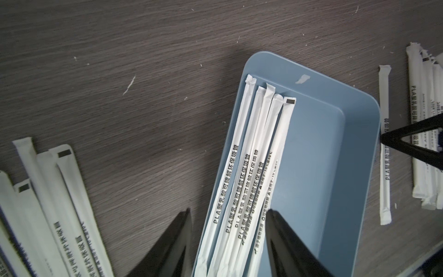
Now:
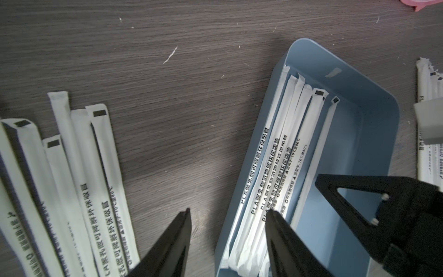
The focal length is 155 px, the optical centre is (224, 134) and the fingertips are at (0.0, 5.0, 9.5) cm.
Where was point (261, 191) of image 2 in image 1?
[235, 210]
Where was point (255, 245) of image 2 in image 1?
[232, 262]
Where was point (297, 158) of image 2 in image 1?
[270, 172]
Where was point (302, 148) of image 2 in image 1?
[275, 161]
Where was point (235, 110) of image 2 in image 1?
[202, 130]
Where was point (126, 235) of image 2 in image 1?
[102, 265]
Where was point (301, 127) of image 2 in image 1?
[272, 140]
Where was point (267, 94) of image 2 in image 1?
[234, 110]
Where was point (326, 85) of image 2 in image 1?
[299, 90]
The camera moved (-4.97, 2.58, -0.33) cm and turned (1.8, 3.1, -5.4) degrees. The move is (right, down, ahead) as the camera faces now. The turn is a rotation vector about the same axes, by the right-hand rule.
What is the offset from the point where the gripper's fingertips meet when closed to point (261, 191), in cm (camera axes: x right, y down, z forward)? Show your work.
Match in image 1: (235, 210)
Lens distortion: small
With the camera's turn undone = (235, 210) rotated by (-1.8, -3.1, 5.4) degrees = (219, 216)
Shift in x = 219 - 261 = -42 px
Pixels from centre = 219 - 224 = -5 px
Depth = (focal length * move right - pixels from centre * move ahead) / shift = (155 * (-4.97) - (-5) * (-0.33)) / (-42) = (-770.35 - 1.65) / (-42) = -772 / (-42) = 18.4 cm
Right of the camera: about 4.5 cm
Down from the camera: about 6.4 cm
From the fingertips = (right, down, depth) - fingertips = (4.5, 6.4, 18.4) - (0.0, 5.0, 9.5) = (4.5, 1.4, 8.9) cm
Is that point where the fingertips would close? no
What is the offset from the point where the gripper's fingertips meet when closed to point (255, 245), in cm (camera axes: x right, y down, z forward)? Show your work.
Match in image 1: (232, 262)
Lens distortion: small
With the camera's turn undone = (232, 262) rotated by (-1.8, -3.1, 5.4) degrees = (211, 270)
Shift in x = 211 - 255 = -44 px
Pixels from centre = 211 - 224 = -13 px
Depth = (focal length * move right - pixels from centre * move ahead) / shift = (155 * (-4.97) - (-13) * (-0.33)) / (-44) = (-770.35 - 4.29) / (-44) = -774.64 / (-44) = 17.6 cm
Right of the camera: about 3.5 cm
Down from the camera: about 11.8 cm
From the fingertips = (right, down, depth) - fingertips = (3.5, 11.8, 17.6) - (0.0, 5.0, 9.5) = (3.5, 6.8, 8.1) cm
Is that point where the fingertips would close? no
